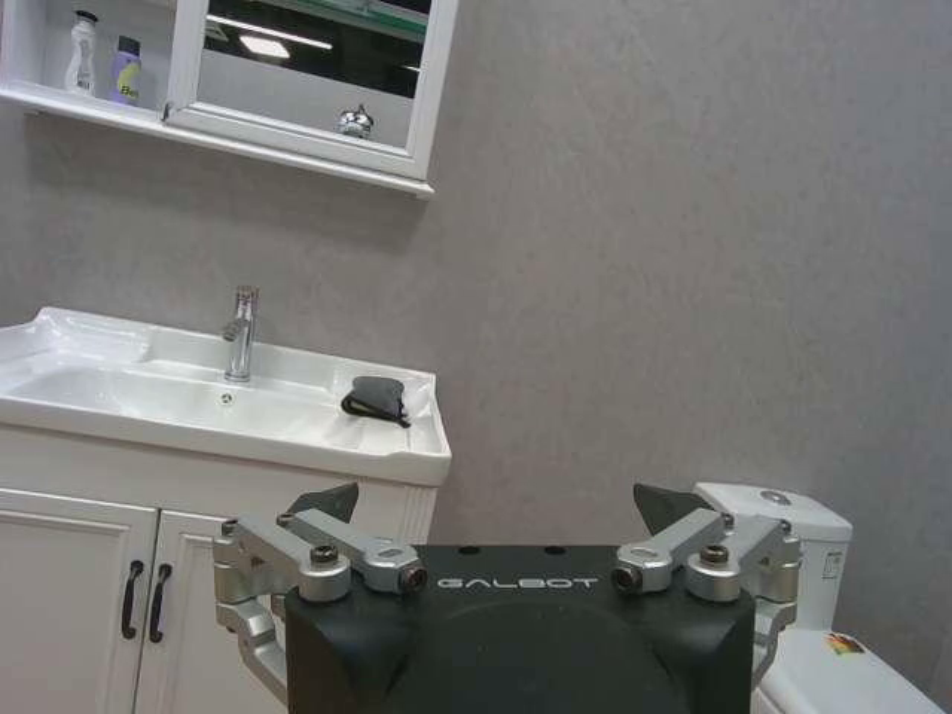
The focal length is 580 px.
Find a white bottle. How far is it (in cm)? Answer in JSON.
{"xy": [81, 75], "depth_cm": 102.1}
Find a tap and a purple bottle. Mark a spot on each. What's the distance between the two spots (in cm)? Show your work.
Tap: pixel (240, 330), depth ~ 110.1 cm
Purple bottle: pixel (127, 66), depth ~ 102.5 cm
Offset across the image ~ 50.5 cm
Depth offset = 110.1 - 102.5 = 7.6 cm
Distance = sqrt(offset across the image**2 + depth offset**2) = sqrt(50.5**2 + 7.6**2) = 51.1 cm
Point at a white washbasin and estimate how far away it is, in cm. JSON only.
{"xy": [81, 372], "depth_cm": 100.4}
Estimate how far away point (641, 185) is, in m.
1.23
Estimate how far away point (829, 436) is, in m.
1.38
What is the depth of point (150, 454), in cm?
76.6
